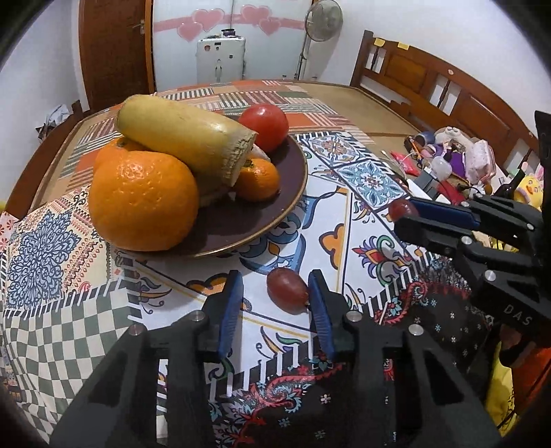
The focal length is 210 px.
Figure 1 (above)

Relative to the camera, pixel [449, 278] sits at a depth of 144 millimetres.
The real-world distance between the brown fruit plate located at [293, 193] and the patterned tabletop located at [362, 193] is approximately 89 millimetres.
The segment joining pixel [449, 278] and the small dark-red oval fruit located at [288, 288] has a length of 160 millimetres.
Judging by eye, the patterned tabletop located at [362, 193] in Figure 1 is 200 millimetres from the camera.
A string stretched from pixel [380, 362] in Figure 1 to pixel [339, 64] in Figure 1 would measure 2017 millimetres.
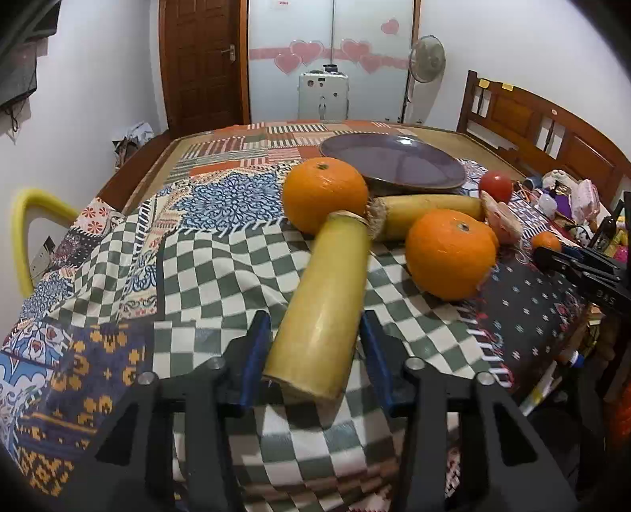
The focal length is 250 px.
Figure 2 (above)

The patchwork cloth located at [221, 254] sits 170 millimetres from the camera.
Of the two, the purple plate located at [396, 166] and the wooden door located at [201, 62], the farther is the wooden door.
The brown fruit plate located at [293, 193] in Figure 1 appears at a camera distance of 152 millimetres.
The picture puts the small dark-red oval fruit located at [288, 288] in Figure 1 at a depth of 114 millimetres.
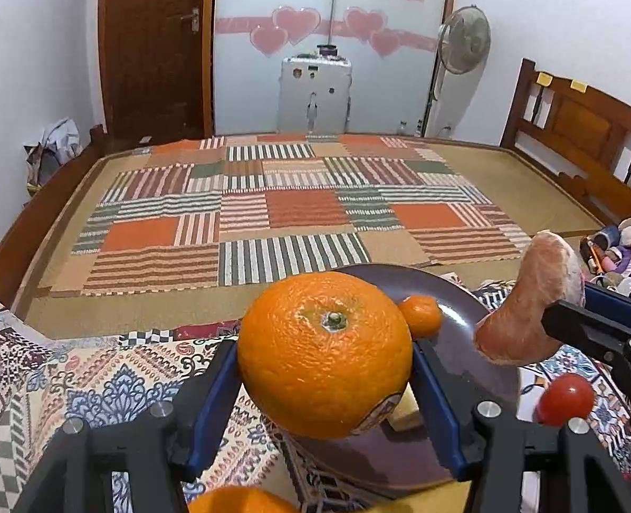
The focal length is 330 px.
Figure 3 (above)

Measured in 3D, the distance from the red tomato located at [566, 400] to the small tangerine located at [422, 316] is 134 millimetres.
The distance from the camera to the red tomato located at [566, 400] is 163 millimetres.
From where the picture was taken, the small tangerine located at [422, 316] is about 230 millimetres away.
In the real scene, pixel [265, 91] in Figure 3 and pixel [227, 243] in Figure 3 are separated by 1516 millimetres, point to point.
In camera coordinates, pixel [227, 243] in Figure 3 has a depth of 646 millimetres.
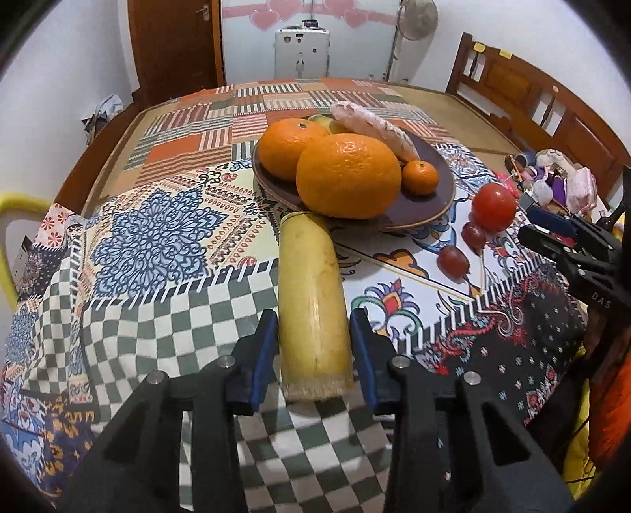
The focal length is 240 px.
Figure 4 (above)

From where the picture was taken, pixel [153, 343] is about 127 millimetres away.
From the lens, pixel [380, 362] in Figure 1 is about 50 millimetres away.
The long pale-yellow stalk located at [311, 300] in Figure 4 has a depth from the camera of 112 millimetres.
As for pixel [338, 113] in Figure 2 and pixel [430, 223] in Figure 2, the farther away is pixel [338, 113] in Figure 2.
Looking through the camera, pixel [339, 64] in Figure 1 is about 1397 millimetres away.
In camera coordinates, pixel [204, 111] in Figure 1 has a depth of 108 millimetres.
